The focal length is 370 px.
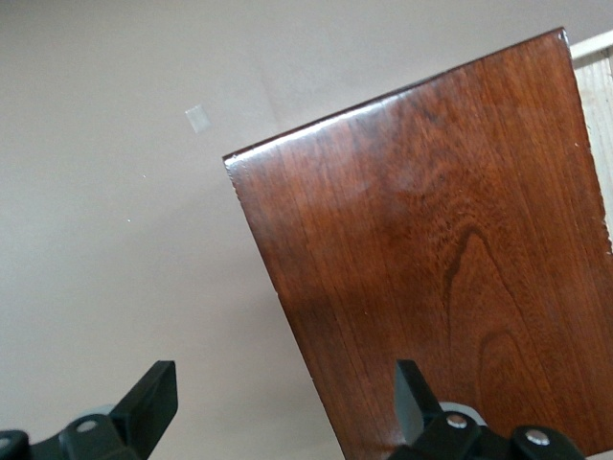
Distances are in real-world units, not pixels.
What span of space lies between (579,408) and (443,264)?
0.174m

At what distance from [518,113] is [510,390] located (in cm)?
22.0

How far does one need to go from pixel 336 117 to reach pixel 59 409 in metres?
0.600

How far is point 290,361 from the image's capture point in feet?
1.742

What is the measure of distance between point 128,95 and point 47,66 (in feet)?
0.348

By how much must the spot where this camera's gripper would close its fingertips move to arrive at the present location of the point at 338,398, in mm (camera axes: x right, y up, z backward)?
(35, -74, -143)

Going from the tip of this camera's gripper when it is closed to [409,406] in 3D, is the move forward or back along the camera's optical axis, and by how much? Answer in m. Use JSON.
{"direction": "back", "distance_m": 0.038}

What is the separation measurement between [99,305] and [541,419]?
53.9 centimetres

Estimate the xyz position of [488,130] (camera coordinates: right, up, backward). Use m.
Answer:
(0.129, 0.074, -0.265)

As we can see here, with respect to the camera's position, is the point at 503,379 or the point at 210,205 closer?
the point at 503,379

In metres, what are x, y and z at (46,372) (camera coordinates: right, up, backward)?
(-0.388, -0.204, -0.542)

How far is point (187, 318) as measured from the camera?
20.55 inches

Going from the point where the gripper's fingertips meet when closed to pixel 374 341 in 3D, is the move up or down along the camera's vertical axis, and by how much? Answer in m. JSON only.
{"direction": "down", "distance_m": 0.024}

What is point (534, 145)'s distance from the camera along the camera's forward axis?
0.873 ft

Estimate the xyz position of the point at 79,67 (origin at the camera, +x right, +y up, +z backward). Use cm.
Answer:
(-28.7, 20.9, -46.1)

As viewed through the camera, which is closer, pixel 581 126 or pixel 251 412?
pixel 581 126

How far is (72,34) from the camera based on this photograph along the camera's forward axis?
0.454 metres

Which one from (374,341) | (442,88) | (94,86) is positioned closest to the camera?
(442,88)

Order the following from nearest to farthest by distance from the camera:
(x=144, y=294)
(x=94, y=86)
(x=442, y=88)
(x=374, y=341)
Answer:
(x=442, y=88) → (x=374, y=341) → (x=94, y=86) → (x=144, y=294)

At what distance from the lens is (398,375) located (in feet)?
0.469

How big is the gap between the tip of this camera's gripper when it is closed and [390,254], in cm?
14.7

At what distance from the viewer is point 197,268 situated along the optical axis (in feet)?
1.667

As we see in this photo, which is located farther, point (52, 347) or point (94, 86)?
point (52, 347)

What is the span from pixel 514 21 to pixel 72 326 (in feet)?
2.321

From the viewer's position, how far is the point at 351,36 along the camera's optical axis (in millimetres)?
447

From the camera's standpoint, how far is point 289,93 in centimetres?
46.2

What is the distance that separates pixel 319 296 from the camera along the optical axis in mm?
291
